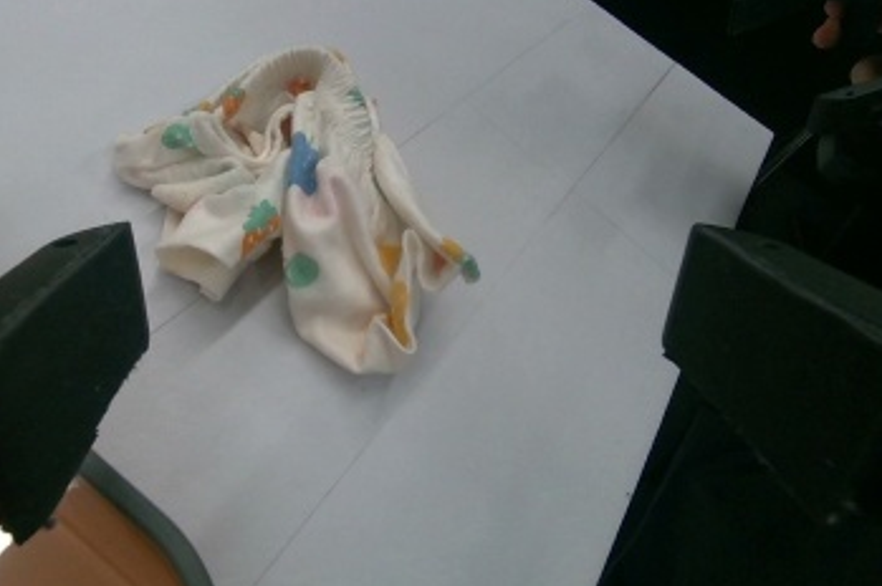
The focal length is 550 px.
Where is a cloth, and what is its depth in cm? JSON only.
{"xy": [271, 165], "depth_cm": 22.6}
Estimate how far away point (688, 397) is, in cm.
29.4
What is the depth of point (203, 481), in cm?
19.3
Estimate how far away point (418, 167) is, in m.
0.313
